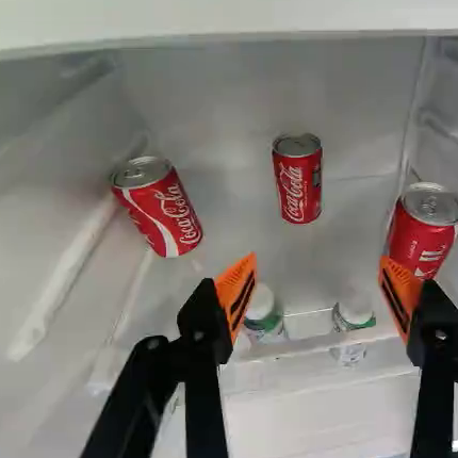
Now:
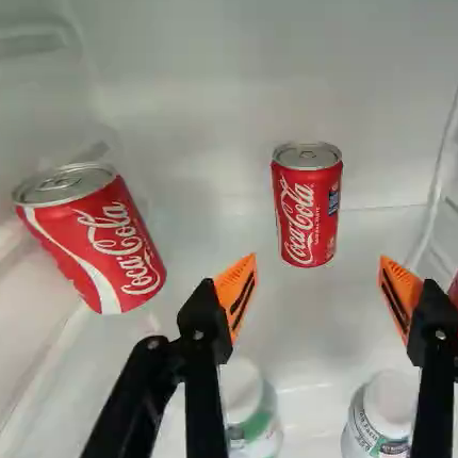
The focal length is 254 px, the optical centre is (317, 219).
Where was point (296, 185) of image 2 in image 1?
[290, 167]
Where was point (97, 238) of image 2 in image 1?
[165, 206]
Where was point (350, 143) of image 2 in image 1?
[332, 128]
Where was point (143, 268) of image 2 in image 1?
[190, 226]
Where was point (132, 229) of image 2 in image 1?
[183, 200]
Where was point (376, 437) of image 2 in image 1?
[346, 324]
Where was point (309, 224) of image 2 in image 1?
[300, 193]
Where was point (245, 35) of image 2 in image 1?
[247, 50]
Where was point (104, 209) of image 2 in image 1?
[169, 188]
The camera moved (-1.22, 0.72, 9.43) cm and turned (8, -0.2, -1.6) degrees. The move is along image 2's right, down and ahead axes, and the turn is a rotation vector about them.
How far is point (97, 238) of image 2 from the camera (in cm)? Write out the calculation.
Same point in image 1: (165, 206)
Lens distortion: small
With the camera's turn undone = (165, 206) rotated by (-8, 0.2, 1.6) degrees = (166, 237)
Parallax in x = 166 - 97 = 69 px
Pixels from centre = 166 - 317 = -151 px
Depth = (focal length × move right - pixels from centre × move ahead) / parallax = (254 × (-1.22) - (-151) × 9.43) / 69 = (-309.88 - (-1423.93)) / 69 = 1114.05 / 69 = 16.1 cm
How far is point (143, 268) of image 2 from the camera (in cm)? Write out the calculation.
Same point in image 1: (190, 226)
Lens distortion: small
With the camera's turn undone = (190, 226) rotated by (-8, 0.2, 1.6) degrees = (189, 258)
Parallax in x = 189 - 143 = 46 px
Pixels from centre = 189 - 317 = -128 px
Depth = (focal length × move right - pixels from centre × move ahead) / parallax = (254 × (-1.22) - (-128) × 9.43) / 46 = (-309.88 - (-1207.04)) / 46 = 897.16 / 46 = 19.5 cm
